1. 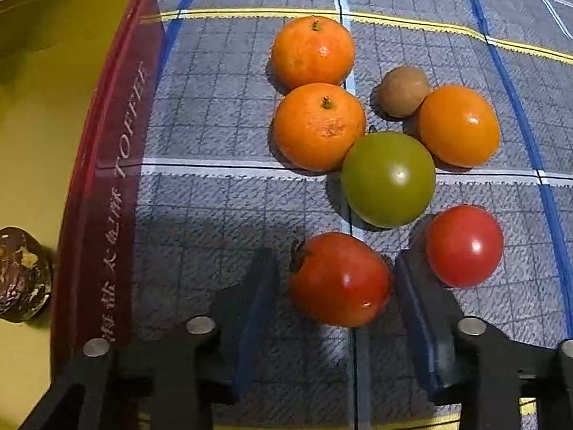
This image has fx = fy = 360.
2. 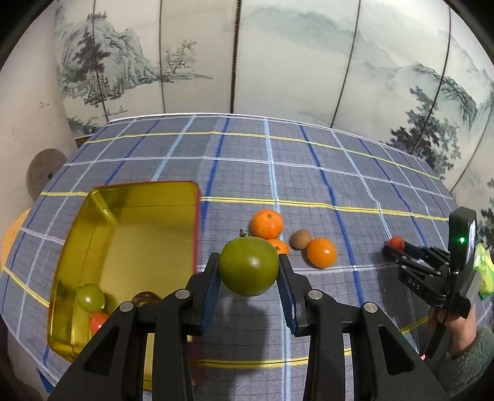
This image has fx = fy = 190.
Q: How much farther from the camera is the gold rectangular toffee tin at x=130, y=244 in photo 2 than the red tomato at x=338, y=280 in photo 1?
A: 113 mm
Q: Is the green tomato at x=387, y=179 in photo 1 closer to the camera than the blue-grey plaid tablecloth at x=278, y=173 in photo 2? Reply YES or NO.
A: YES
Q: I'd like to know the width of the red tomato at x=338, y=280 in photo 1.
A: 32 mm
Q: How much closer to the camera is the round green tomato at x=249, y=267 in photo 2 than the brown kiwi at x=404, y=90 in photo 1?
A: 63 mm
